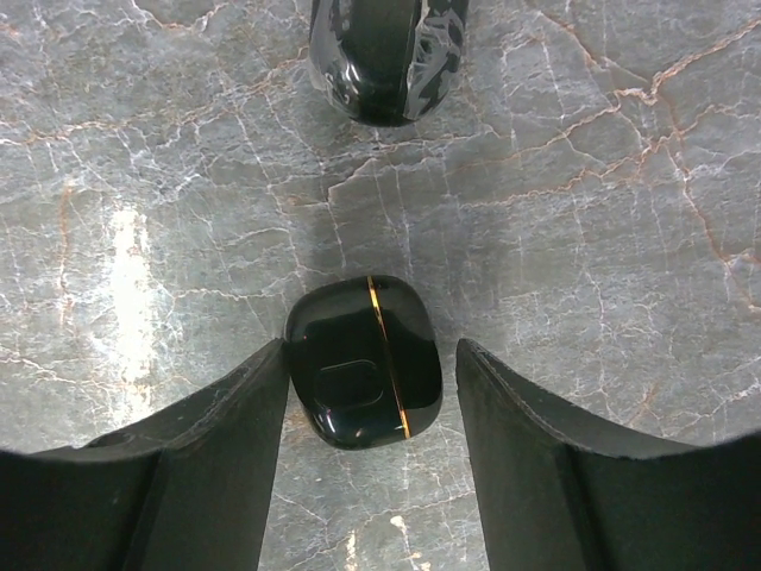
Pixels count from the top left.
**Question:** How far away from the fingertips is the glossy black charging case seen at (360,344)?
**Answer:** The glossy black charging case seen at (360,344) is located 0.019 m from the end effector's fingertips.

